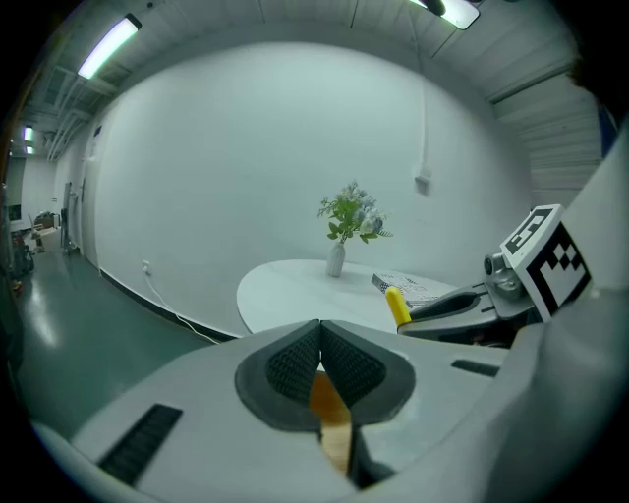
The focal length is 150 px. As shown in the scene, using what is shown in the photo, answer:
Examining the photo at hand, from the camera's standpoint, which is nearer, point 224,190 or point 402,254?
point 224,190

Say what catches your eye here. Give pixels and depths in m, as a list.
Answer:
- screwdriver (397, 307): 0.149 m

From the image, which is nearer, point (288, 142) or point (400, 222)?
point (288, 142)

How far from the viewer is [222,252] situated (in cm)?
74.1

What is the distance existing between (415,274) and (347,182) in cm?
67.8

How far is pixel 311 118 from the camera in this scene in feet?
2.040

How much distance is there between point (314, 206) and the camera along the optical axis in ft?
2.348

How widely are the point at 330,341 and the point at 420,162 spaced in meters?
1.006

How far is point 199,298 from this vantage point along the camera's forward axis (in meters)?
0.790

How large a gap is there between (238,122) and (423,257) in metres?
1.324

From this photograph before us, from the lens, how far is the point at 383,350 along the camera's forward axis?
6.2cm

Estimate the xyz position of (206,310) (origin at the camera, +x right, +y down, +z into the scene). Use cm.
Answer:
(-72.7, 40.4, 81.0)

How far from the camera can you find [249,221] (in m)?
0.715

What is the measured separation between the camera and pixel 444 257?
0.802 meters

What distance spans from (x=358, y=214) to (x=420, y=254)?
0.640m

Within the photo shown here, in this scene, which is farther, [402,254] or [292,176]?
[402,254]

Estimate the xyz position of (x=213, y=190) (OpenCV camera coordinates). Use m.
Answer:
(-0.554, -0.323, 0.673)

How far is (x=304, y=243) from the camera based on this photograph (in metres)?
0.749
